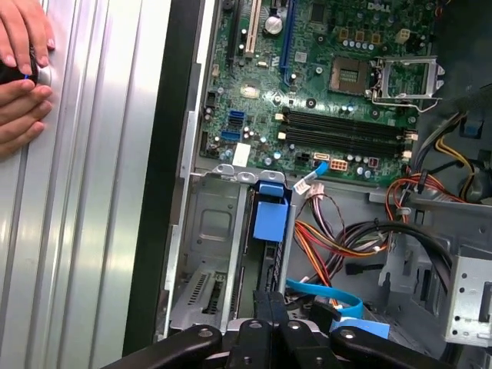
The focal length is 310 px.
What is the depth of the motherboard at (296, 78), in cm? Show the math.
Actual size ≈ 24.4 cm
Endpoints: (210, 66), (431, 97)
Size in pixels = sqrt((431 - 210)^2 + (97 - 66)^2) = 223 px
Distance = focal length * actual size / size in pixels = 310 * 24.4 / 223 = 33.9 cm
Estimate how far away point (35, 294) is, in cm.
37.4
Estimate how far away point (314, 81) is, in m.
0.348
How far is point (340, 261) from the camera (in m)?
0.308
